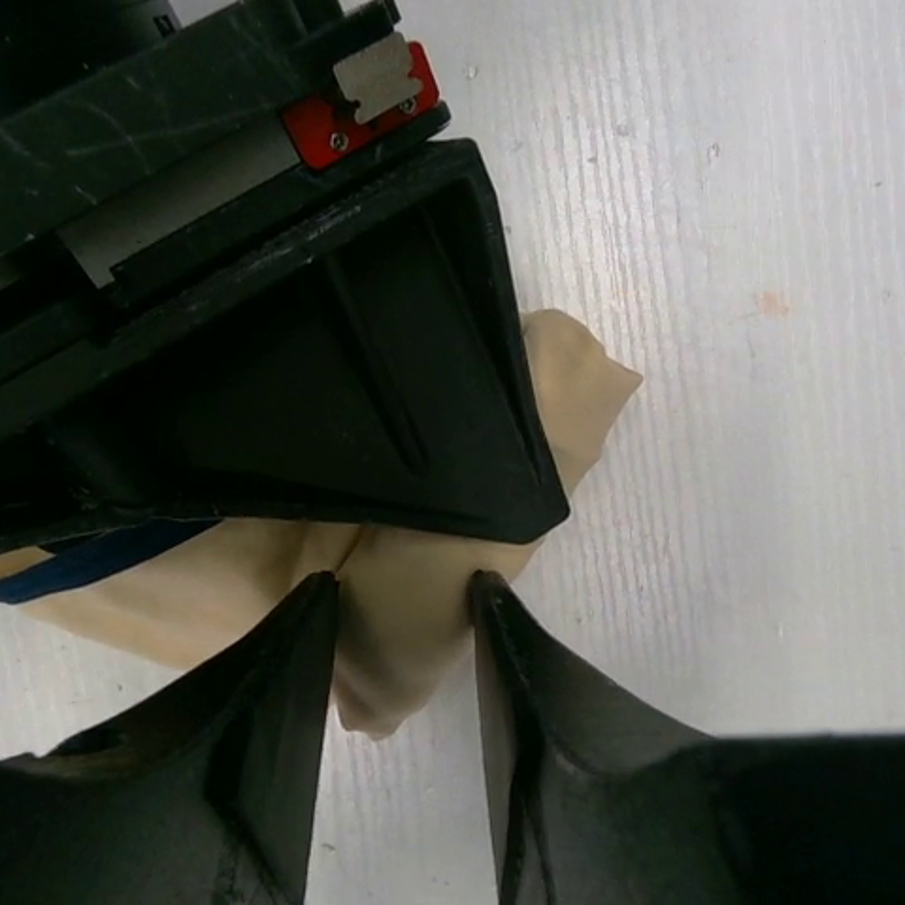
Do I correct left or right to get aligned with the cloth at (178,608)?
left
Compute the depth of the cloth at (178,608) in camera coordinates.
~161 millimetres
